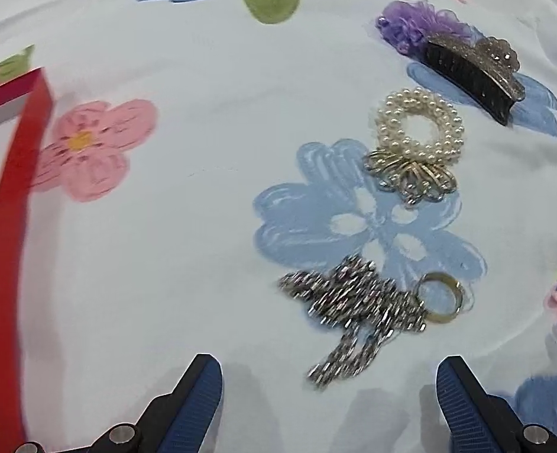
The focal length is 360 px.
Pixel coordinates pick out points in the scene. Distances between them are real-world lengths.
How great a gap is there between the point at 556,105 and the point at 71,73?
16.41 inches

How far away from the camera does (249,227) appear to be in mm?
162

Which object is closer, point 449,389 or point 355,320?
point 449,389

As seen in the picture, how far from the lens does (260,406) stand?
0.394 ft

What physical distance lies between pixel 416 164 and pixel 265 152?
8.3 cm

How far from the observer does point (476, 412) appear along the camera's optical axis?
7.4 cm

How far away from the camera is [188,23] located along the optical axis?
245mm

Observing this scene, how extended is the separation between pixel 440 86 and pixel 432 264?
0.509 feet

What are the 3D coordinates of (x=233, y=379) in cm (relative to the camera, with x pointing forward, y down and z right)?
(12.5, 5.5, -1.8)

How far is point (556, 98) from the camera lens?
0.899ft

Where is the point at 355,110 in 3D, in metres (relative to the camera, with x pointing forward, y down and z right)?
(0.211, -0.072, 0.045)

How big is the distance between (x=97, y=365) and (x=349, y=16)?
0.317 m

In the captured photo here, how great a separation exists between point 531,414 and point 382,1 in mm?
375

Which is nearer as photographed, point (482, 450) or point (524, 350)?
point (482, 450)

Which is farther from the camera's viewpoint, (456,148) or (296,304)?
(456,148)

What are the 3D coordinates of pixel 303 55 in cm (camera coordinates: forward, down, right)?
(23.8, -12.1, 1.4)

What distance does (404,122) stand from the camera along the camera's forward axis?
8.08 inches

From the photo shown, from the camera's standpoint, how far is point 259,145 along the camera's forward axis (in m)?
0.188

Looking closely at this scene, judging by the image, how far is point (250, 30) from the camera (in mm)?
247

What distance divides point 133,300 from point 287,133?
4.57 inches

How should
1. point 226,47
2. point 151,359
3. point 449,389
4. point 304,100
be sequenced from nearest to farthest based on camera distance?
point 449,389 < point 151,359 < point 304,100 < point 226,47

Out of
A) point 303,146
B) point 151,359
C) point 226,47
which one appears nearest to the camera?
point 151,359

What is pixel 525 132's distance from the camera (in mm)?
223
